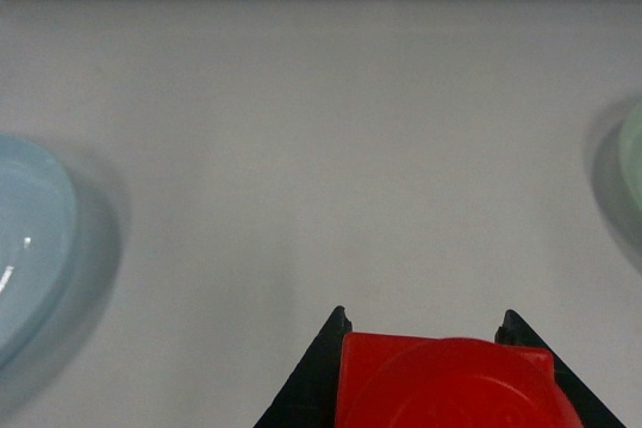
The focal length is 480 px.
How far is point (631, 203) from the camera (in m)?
0.28
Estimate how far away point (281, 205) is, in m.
0.28
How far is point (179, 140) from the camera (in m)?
0.31
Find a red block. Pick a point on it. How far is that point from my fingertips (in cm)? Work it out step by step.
Where the fingertips would meet: pixel (424, 322), depth: about 10.1 cm
Red block: pixel (454, 413), depth: about 5.7 cm
Ahead = object depth - fingertip depth = 5.7 - 10.1 = -4.4 cm
Right of the fingertips: about 0.0 cm
Down from the fingertips: about 0.1 cm
Distance = sqrt(ahead^2 + right^2 + down^2) = sqrt((-4.4)^2 + 0.0^2 + 0.1^2) = 4.4 cm
